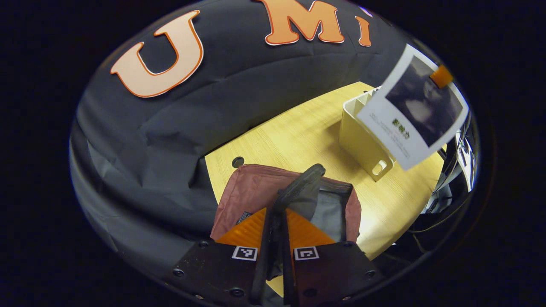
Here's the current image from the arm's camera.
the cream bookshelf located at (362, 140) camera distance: 0.32 m
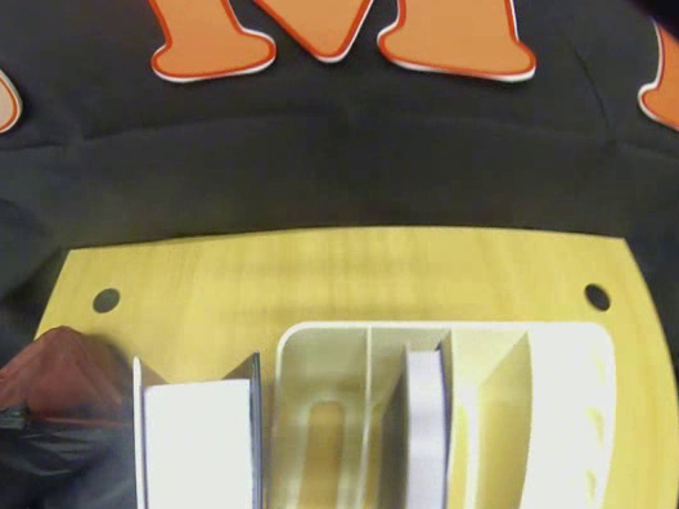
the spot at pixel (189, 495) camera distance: 0.09 m
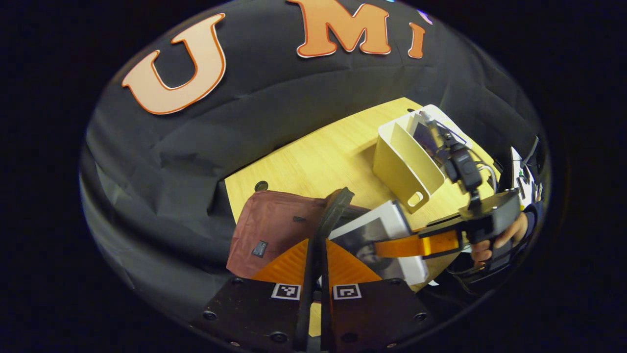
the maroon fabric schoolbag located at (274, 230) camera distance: 0.32 m
